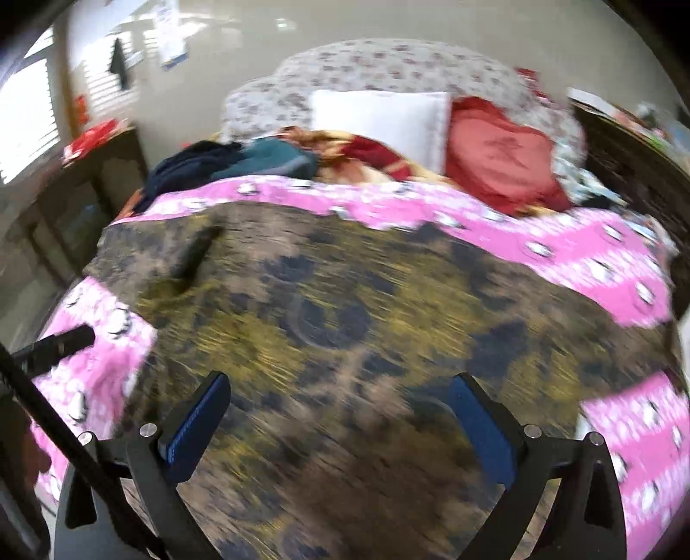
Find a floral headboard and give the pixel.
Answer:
[387,64]

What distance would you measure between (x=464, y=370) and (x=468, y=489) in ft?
0.339

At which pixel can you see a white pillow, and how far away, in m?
(380, 116), 0.590 m

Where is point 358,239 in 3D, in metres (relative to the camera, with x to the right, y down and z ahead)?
(0.019, -0.059, 0.270)

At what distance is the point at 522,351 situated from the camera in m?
0.196

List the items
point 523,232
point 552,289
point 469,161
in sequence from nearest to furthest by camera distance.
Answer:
point 552,289, point 523,232, point 469,161

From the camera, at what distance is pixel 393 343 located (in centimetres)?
22.6

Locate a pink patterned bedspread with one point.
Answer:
(604, 258)

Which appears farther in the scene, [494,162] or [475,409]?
[494,162]

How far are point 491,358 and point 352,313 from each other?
5.27 inches

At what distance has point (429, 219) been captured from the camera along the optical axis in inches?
15.08

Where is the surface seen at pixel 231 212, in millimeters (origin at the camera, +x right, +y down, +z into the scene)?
(-132, -101, 290)

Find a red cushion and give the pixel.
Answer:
(496, 150)

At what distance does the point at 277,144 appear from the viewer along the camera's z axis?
2.020 feet

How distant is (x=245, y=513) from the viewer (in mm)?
143

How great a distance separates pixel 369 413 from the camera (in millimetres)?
198

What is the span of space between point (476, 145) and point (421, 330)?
63.6 cm

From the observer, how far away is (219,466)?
165mm

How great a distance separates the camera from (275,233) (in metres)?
0.276

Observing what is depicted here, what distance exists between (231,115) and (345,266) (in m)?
0.890

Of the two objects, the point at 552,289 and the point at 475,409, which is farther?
the point at 552,289
